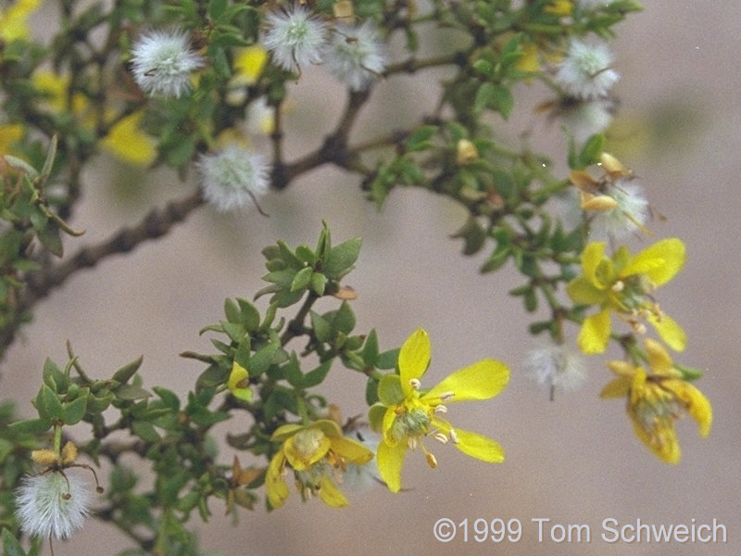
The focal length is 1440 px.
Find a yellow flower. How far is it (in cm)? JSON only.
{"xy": [428, 408], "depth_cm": 17.2}
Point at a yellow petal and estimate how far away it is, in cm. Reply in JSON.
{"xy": [470, 383], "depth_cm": 17.6}
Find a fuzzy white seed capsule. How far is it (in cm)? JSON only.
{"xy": [52, 504], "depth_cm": 16.7}
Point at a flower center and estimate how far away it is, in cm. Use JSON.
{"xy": [657, 409], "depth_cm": 18.7}
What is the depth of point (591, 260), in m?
0.184
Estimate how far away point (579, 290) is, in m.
0.190
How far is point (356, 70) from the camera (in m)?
0.190
